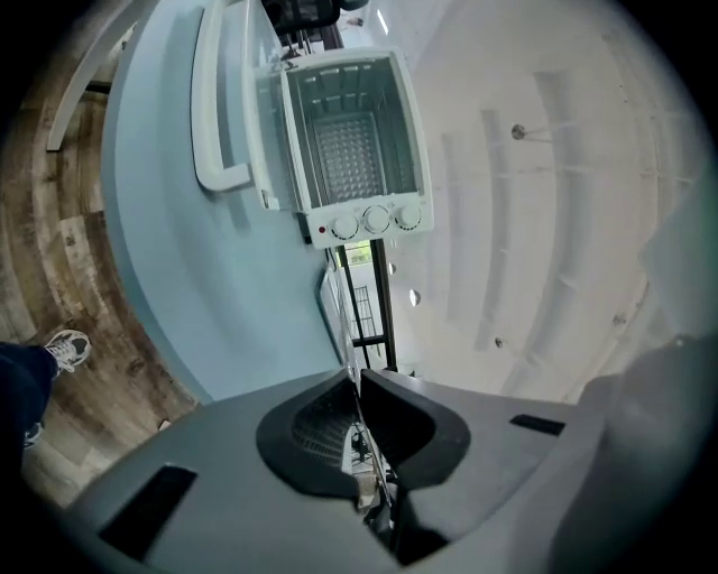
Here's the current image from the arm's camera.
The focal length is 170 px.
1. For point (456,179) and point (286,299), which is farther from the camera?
point (456,179)
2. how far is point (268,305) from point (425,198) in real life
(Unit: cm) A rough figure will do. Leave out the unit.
33
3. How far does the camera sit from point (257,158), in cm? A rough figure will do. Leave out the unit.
9
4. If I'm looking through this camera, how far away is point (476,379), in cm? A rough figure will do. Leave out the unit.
329
